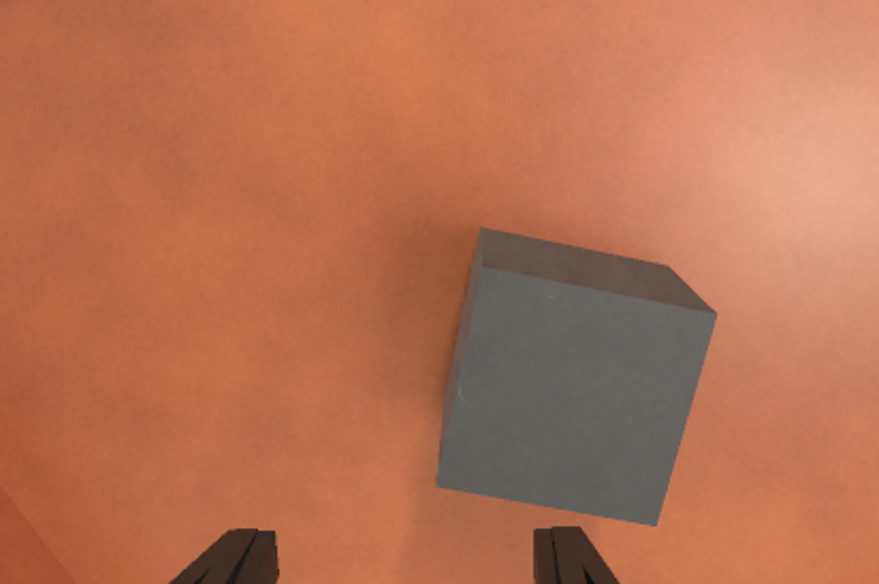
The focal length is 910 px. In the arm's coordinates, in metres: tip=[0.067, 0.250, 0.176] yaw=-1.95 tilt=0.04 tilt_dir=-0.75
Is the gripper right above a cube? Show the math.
Cube: pixel (570, 378)
Going straight down, the gripper lands at: (441, 304)
Gap right in the image ≈ 0.028 m
Gap up in the image ≈ -0.003 m
Image right, in the arm's axes = (cos(yaw), sin(yaw)) = (cos(-1.95), sin(-1.95)) = (-0.370, -0.929)
Image up, in the arm's axes = (-sin(yaw), cos(yaw)) = (0.929, -0.370)
Move = gap right * image right + gap up * image up = 0.028 * (-0.370, -0.929) + (-0.003) * (0.929, -0.370) = (-0.013, -0.025) m
Goal = tip + move = (0.067, 0.250) + (-0.013, -0.025) = (0.054, 0.225) m
Length of the move = sqrt((-0.013)^2 + (-0.025)^2) = 0.028 m
Lined up (within 0.02 m)? 0.028 >= 0.02, so no
